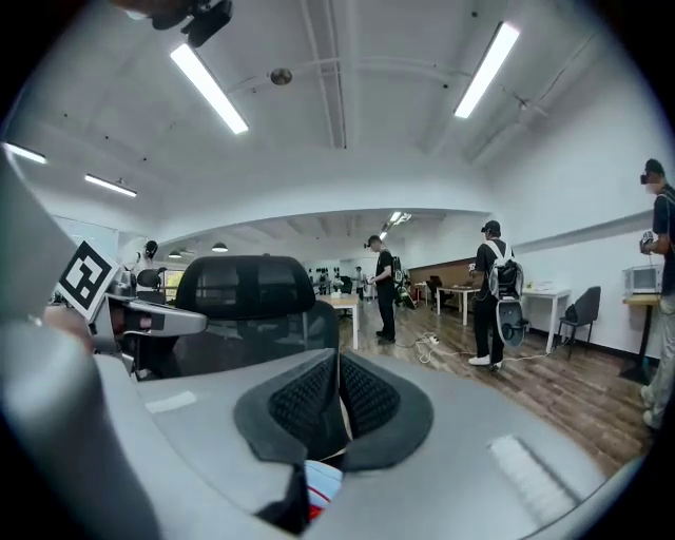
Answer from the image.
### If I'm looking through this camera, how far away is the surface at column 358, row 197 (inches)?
99.3 inches

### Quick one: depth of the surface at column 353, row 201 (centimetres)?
252.7 centimetres

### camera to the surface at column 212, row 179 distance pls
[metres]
2.791 metres

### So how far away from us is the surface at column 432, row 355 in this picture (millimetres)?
1823 millimetres

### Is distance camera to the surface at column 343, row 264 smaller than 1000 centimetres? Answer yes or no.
Yes

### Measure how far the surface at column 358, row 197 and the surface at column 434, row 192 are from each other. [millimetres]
1363 millimetres

